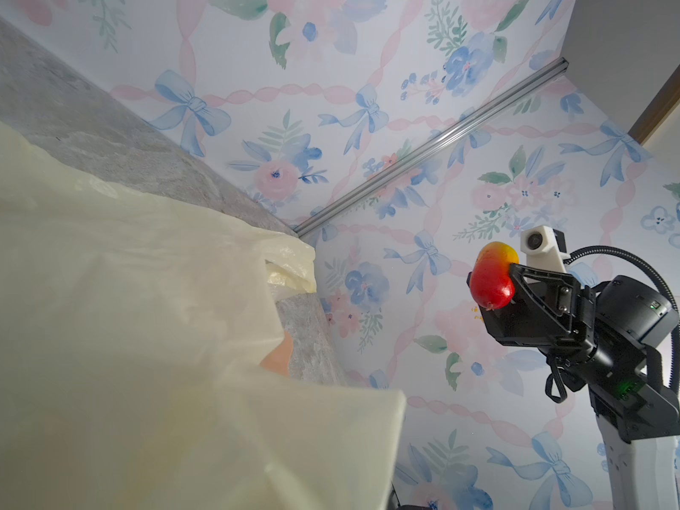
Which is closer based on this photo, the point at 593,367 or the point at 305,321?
the point at 593,367

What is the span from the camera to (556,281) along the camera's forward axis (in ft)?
0.946

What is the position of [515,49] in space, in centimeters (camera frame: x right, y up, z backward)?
(46.8, 51.1, -75.0)

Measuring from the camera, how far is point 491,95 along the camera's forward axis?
85.3 centimetres

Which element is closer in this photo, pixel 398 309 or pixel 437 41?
pixel 437 41

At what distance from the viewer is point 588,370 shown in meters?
0.324

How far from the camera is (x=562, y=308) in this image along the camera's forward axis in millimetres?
276

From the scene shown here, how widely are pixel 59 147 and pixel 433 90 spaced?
77.1 cm

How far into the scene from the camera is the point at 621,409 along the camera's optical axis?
307 mm

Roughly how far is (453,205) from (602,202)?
14.09 inches

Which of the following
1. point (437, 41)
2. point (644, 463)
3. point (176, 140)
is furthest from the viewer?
point (437, 41)

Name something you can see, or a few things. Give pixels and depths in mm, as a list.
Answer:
- red-yellow mango (492, 275): 289 mm

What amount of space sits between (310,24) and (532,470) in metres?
0.995

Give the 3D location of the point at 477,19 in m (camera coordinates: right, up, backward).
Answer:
(0.316, 0.502, -0.650)

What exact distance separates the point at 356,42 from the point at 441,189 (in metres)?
0.466

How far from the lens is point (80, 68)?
467mm

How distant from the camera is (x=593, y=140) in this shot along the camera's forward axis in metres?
0.751

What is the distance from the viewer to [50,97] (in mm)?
383
